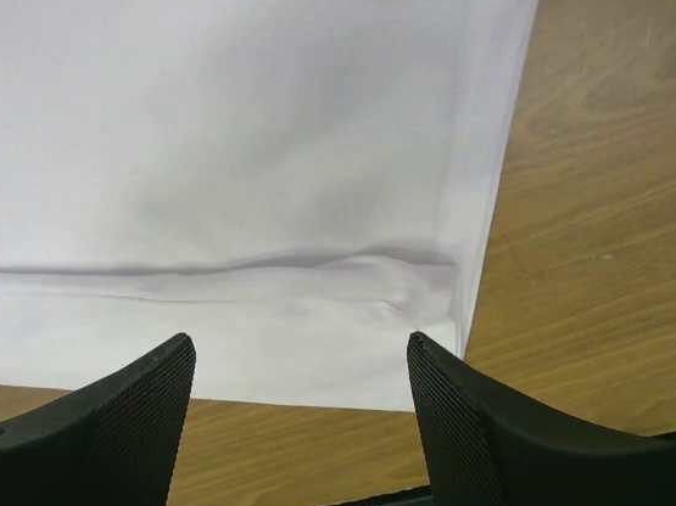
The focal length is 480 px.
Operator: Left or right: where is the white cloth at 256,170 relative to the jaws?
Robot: left
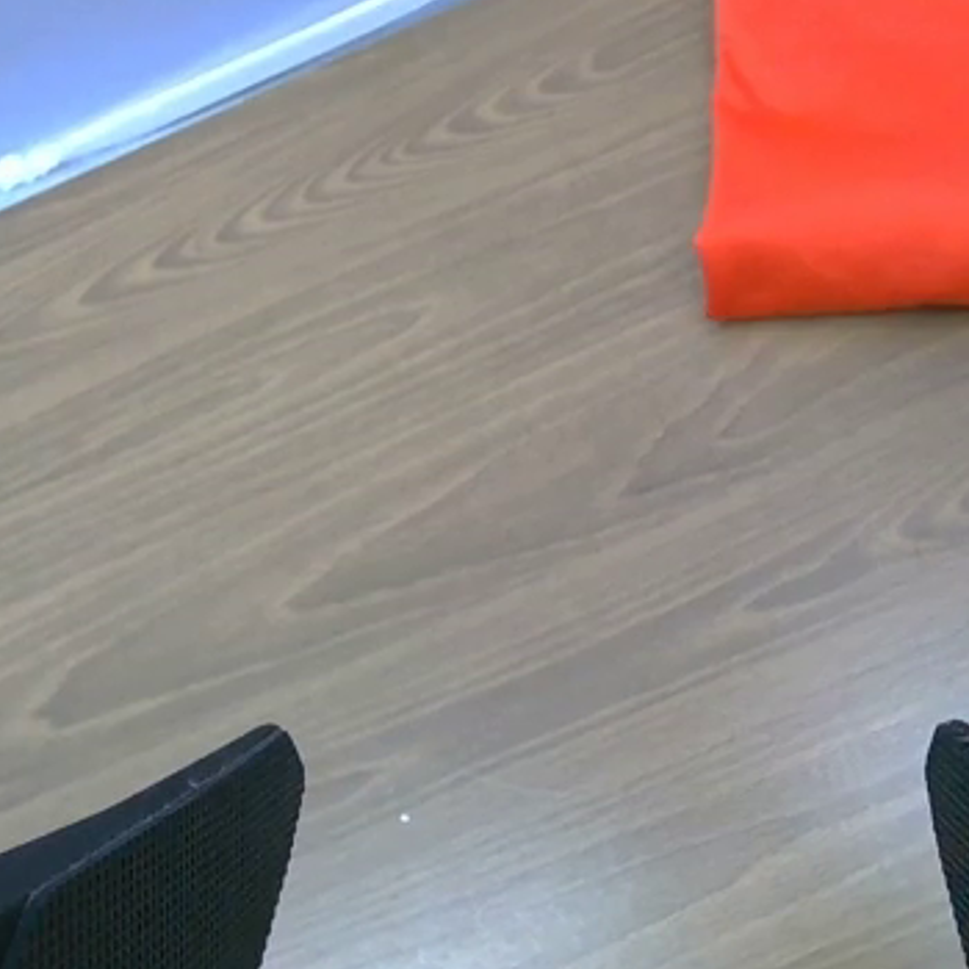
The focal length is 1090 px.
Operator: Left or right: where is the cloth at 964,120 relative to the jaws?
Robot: right
